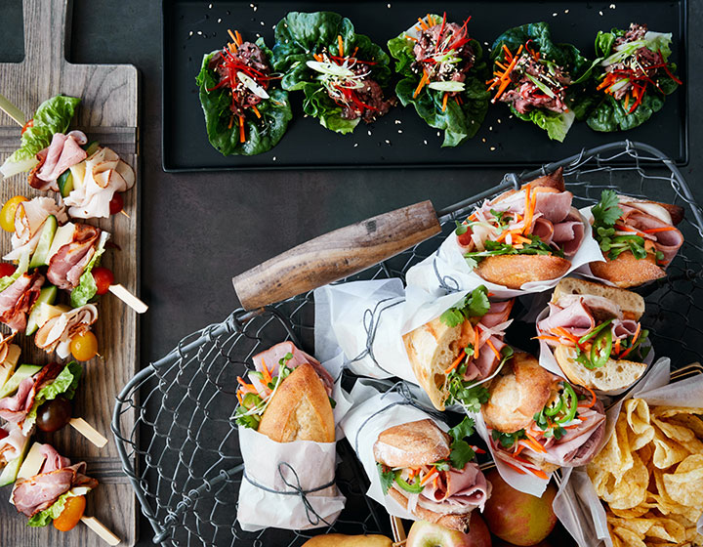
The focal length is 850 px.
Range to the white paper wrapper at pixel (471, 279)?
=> about 0.686m
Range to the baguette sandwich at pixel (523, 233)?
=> about 0.656m
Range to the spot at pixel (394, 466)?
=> about 0.711m
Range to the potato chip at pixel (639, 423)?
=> about 0.728m
